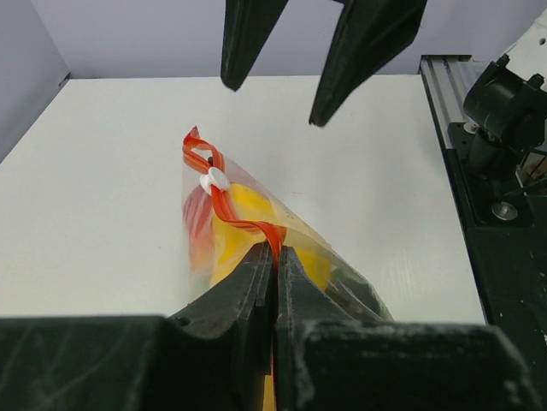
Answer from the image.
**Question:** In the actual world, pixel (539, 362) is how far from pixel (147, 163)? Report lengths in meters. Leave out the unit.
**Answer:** 0.558

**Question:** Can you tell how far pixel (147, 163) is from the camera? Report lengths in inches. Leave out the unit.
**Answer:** 23.0

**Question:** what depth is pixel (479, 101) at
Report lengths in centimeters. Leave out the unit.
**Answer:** 42.0

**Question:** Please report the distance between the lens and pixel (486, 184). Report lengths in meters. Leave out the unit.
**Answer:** 0.486

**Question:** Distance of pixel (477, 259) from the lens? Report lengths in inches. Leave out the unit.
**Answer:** 16.6

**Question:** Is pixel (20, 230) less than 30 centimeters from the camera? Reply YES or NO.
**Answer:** NO.

